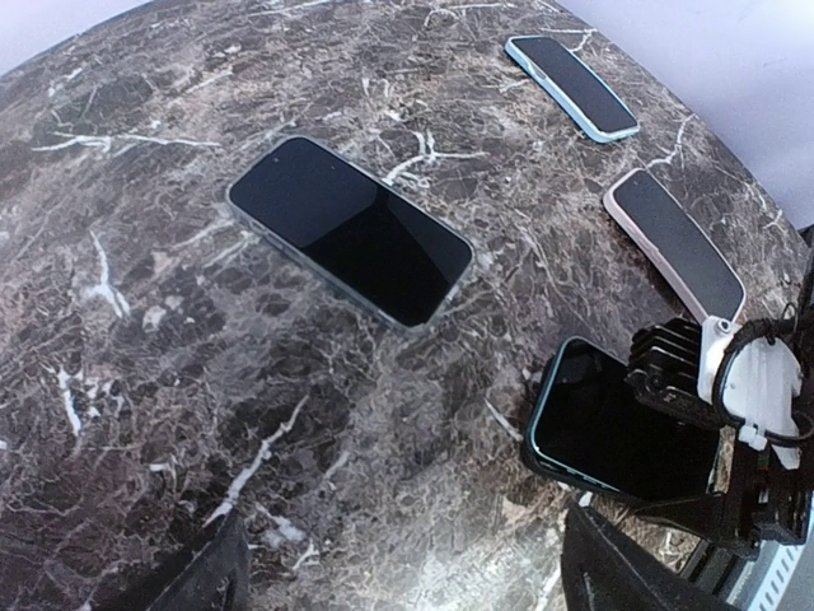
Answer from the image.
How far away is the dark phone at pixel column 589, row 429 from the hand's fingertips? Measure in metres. The gap is 0.162 metres.
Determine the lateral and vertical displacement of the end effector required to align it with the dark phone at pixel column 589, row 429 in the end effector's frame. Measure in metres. You'd move 0.102 metres right and 0.062 metres down.
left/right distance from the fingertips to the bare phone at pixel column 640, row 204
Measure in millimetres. Something like 192 millimetres right.
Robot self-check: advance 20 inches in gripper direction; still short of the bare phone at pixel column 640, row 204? nope
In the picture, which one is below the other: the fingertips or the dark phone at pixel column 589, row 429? In the picture, the fingertips are below the dark phone at pixel column 589, row 429.
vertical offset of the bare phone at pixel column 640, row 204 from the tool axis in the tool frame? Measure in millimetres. You'd move 38 millimetres up.
